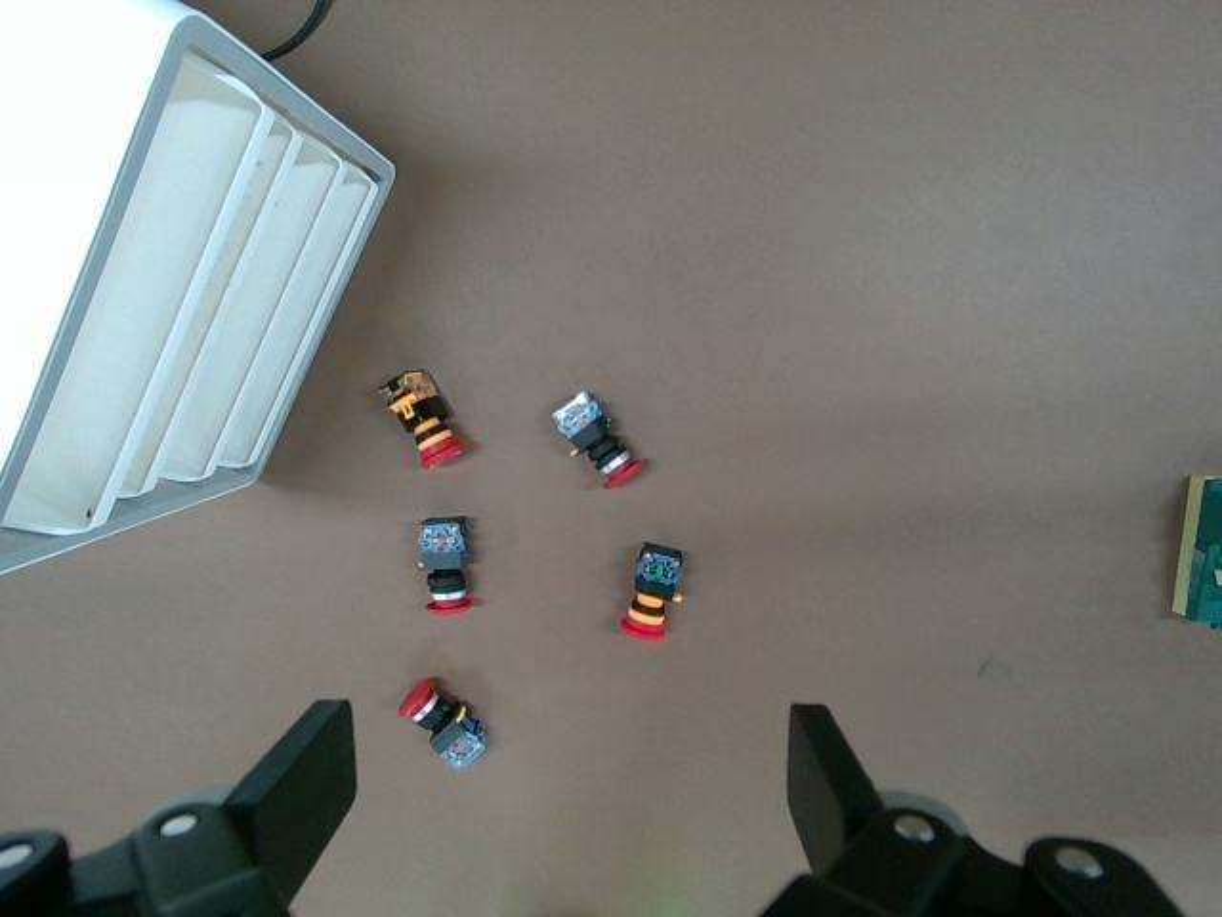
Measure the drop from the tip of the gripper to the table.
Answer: 0.464 meters
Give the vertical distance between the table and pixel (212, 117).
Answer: 0.236 meters
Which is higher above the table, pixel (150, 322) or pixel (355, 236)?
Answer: Pixel (150, 322)
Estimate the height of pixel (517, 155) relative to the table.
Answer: 0.000 meters
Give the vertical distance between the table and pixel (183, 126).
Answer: 0.253 meters
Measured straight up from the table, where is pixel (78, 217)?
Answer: 0.289 meters
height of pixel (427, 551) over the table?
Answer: 0.019 meters
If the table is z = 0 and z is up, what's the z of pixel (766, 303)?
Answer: 0.000 meters
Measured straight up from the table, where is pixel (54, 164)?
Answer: 0.289 meters
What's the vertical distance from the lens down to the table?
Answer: 0.616 meters
